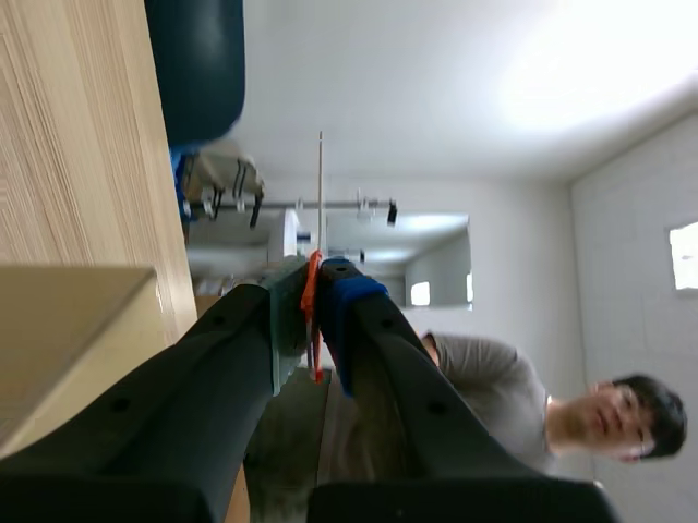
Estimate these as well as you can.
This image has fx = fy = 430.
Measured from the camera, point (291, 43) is 132.3 centimeters away.
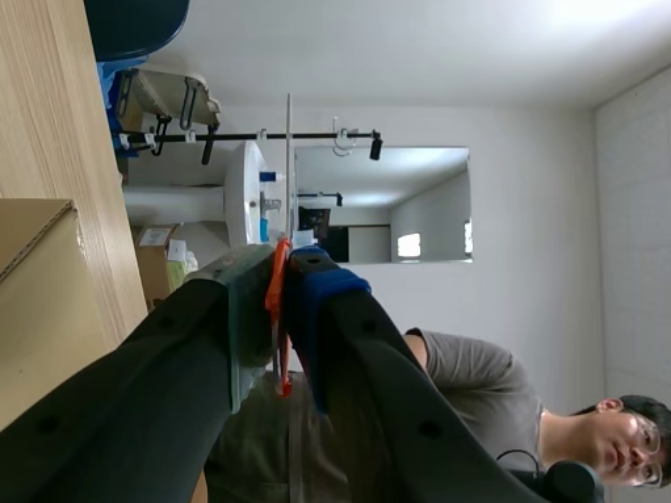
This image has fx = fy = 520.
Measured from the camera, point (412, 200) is 300.6 centimeters away.
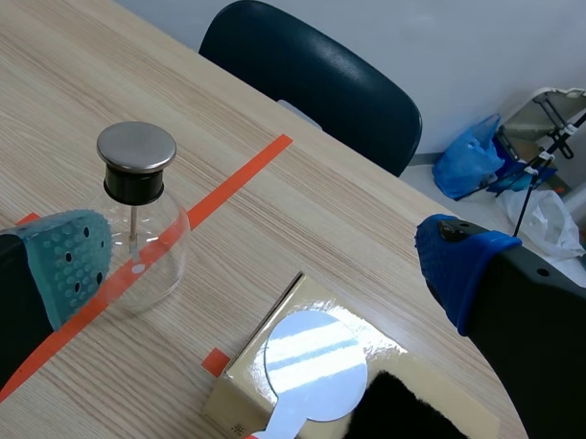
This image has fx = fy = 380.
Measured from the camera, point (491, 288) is 8.3 centimeters away.
